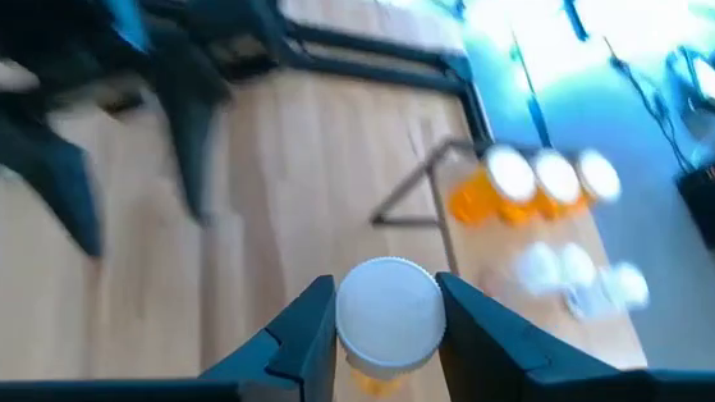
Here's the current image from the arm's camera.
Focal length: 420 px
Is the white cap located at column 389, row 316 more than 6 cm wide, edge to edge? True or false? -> False.
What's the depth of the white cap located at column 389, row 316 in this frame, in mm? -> I'd say 91 mm.
